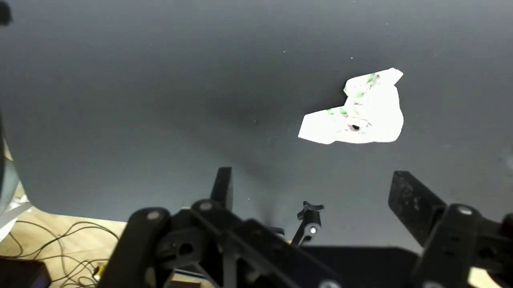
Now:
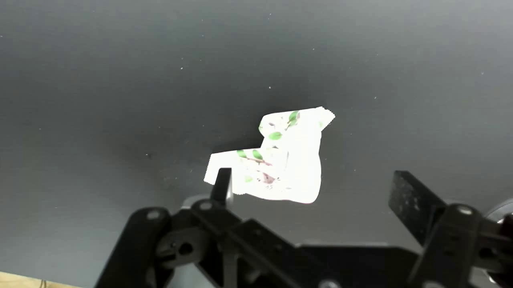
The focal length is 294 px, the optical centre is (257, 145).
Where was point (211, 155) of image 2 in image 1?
[305, 116]
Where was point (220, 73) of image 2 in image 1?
[313, 51]
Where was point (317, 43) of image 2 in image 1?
[390, 18]
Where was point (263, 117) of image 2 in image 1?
[347, 81]
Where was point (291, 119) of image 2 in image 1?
[369, 80]
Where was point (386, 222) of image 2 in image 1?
[443, 155]
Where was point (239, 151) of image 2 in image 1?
[327, 110]
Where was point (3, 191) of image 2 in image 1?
[145, 159]
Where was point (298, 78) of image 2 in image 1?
[374, 47]
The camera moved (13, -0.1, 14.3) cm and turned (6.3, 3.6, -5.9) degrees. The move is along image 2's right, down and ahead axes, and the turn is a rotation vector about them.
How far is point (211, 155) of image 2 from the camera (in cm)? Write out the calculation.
Match in image 1: (305, 116)
Lens distortion: small
With the camera's turn undone = (305, 116) rotated by (-6.3, -3.6, 5.9) degrees = (287, 153)
Disparity in x = 287 - 211 = 76 px
Pixels from centre = 287 - 257 = 30 px
Depth = (focal length * move right - pixels from centre * move ahead) / disparity = (294 * 13 - 30 * 14.3) / 76 = (3822 - 429) / 76 = 3393 / 76 = 44.6 cm
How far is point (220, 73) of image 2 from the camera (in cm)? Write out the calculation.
Match in image 1: (313, 51)
Lens distortion: small
With the camera's turn undone = (313, 51) rotated by (-6.3, -3.6, 5.9) degrees = (300, 91)
Disparity in x = 300 - 220 = 80 px
Pixels from centre = 300 - 257 = 43 px
Depth = (focal length * move right - pixels from centre * move ahead) / disparity = (294 * 13 - 43 * 14.3) / 80 = (3822 - 614.9) / 80 = 3207.1 / 80 = 40.1 cm
